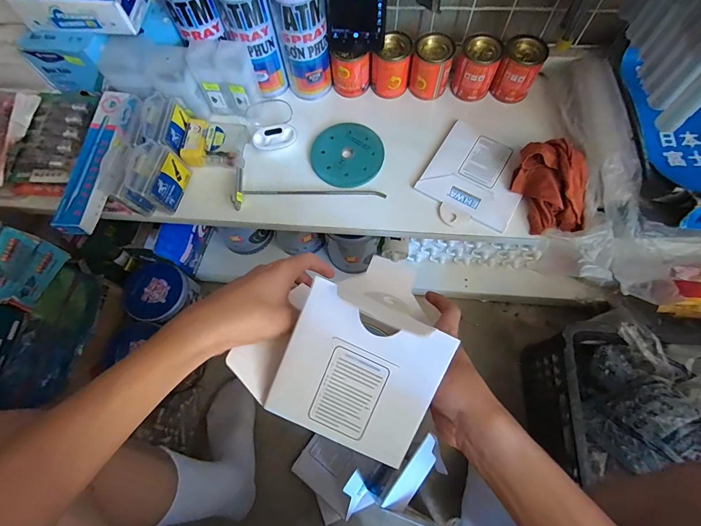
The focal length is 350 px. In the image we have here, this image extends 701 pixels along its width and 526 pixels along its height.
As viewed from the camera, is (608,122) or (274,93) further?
(274,93)

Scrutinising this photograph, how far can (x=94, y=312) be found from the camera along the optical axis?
589mm

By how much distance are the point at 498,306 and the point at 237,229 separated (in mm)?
594

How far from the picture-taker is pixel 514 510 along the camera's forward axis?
0.253 meters

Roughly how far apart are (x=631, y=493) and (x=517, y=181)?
354 mm

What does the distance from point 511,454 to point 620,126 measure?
1.360 ft

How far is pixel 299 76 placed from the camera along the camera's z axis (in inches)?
19.55

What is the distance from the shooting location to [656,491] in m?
0.314

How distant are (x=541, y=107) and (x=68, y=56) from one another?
25.65 inches

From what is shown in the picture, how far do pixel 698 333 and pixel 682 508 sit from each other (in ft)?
1.441

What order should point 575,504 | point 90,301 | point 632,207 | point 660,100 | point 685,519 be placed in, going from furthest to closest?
point 90,301, point 632,207, point 660,100, point 685,519, point 575,504

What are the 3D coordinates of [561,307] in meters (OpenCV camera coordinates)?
(0.456, 0.097, 0.757)

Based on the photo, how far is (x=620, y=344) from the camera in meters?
0.612

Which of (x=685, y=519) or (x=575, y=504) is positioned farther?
(x=685, y=519)

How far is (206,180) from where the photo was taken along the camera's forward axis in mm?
516

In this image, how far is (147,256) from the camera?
2.197 ft

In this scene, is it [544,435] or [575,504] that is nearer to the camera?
[575,504]

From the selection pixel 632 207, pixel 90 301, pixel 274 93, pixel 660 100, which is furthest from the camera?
pixel 90 301

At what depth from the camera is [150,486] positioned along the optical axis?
16.69 inches

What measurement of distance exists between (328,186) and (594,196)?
331mm

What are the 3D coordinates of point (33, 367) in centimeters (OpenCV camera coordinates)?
(-44.4, 14.7, 49.1)

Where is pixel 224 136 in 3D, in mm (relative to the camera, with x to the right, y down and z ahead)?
(-176, -176, 489)

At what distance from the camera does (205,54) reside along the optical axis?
0.444 metres
